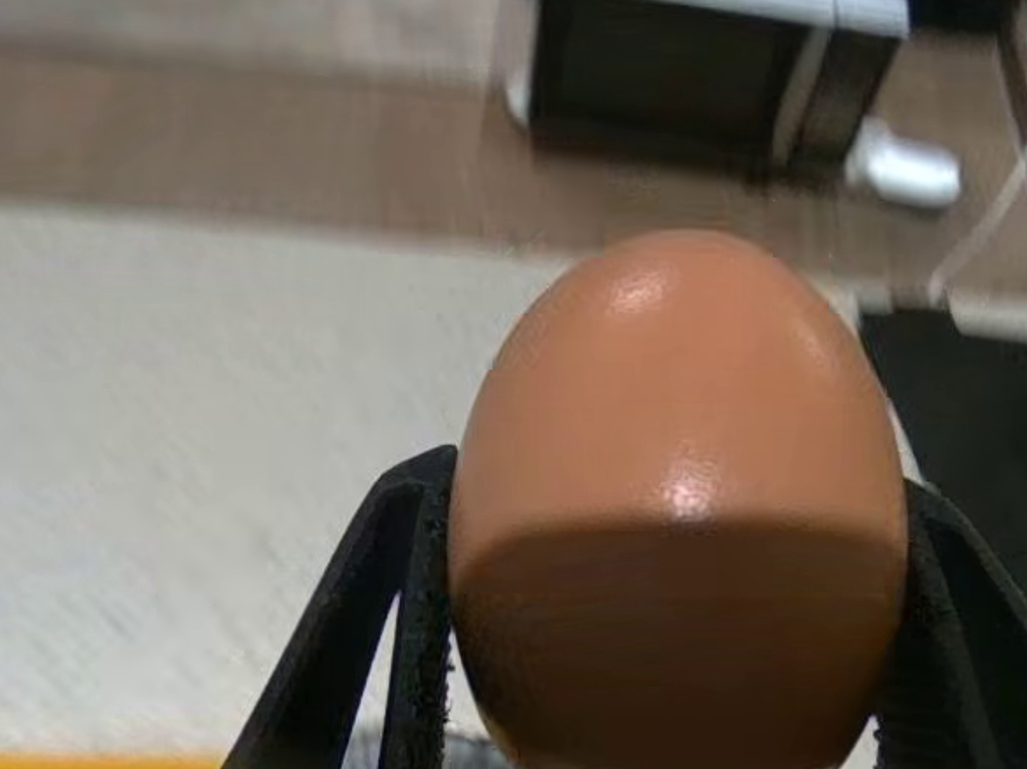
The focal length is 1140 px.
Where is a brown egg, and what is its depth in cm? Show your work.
Position in the image: (677, 536)
Edge pixels: (449, 546), (905, 546)
Size in pixels = 905 - 449 = 456 px
True size ≈ 3.9 cm
Depth = focal length × true size / size in pixels = 1140 × 3.9 / 456 = 9.8 cm
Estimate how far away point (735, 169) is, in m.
1.677
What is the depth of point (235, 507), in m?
0.371
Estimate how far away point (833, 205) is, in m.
1.702
